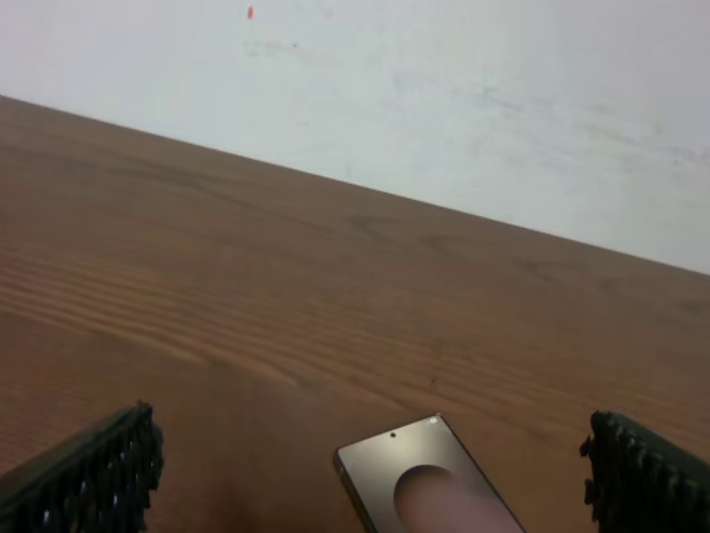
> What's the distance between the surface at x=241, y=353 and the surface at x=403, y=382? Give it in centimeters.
around 11.5 centimeters
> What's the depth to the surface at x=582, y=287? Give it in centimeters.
around 51.1 centimeters
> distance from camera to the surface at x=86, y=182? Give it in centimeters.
around 49.0 centimeters
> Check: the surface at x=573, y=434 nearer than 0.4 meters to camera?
yes
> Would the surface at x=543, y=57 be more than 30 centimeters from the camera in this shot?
yes
